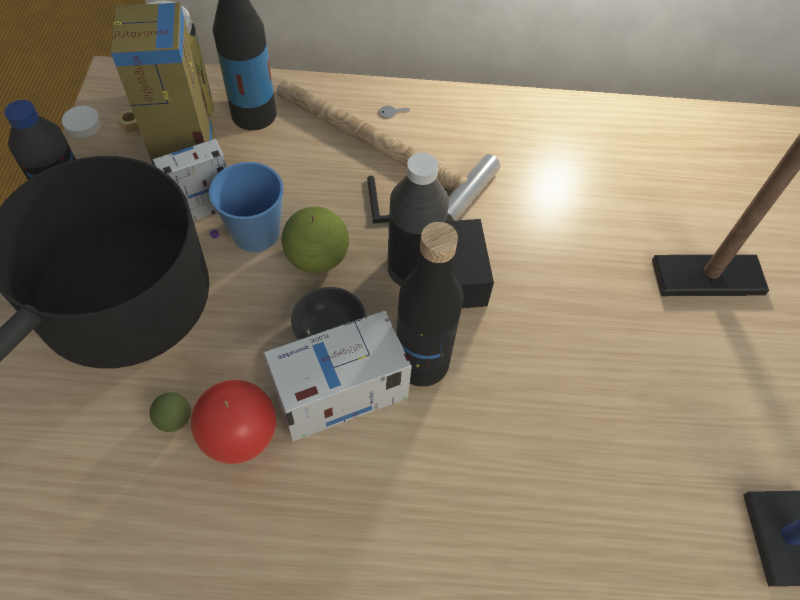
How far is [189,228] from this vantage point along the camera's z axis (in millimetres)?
737

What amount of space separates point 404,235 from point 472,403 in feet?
0.628

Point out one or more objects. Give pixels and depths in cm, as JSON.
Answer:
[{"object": "bottle", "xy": [430, 306], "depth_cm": 65.1}, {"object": "hex key", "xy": [374, 202], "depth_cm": 89.8}]

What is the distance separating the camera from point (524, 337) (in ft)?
2.683

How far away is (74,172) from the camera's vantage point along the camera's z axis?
78.8cm

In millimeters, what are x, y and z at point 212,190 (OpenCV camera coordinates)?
(-208, -121, 809)

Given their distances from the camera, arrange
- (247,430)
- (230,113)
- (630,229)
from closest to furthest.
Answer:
(247,430), (630,229), (230,113)

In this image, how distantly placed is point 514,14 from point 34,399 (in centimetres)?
92.4

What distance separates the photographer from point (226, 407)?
0.682 m

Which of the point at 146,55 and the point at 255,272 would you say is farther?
the point at 255,272

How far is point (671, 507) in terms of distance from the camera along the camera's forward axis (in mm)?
724

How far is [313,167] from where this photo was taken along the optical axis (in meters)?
0.935

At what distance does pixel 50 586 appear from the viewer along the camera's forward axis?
2.184 ft

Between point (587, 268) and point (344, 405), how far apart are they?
1.133 ft

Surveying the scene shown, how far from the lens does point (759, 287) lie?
2.776ft

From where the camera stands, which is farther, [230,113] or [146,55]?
[230,113]

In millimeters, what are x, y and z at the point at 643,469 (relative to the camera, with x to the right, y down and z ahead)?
(248, 172, 744)

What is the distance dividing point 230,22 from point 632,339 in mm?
579
